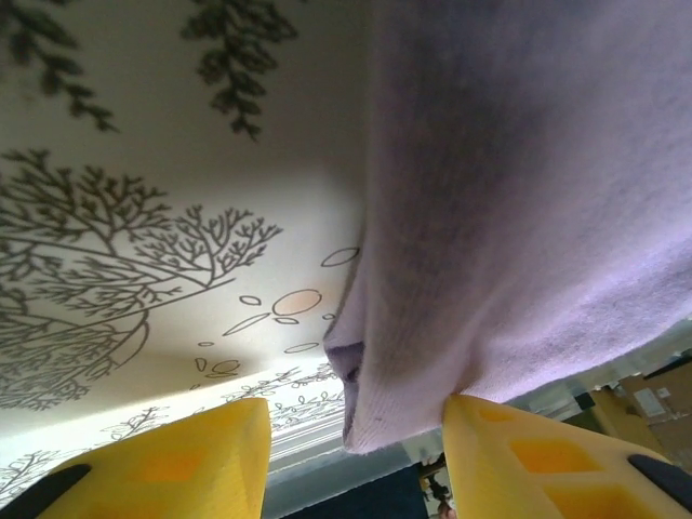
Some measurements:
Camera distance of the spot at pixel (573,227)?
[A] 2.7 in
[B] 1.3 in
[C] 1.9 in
[A]
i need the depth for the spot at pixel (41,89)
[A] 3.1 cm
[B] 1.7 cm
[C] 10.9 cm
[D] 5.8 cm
[A]
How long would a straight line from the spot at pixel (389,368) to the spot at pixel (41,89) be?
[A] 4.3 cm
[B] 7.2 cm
[B]
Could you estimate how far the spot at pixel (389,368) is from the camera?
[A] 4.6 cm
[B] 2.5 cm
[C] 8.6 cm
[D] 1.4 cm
[C]
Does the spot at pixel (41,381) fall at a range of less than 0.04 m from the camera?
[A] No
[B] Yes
[A]
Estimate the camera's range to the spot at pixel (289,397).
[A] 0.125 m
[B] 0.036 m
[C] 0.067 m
[A]
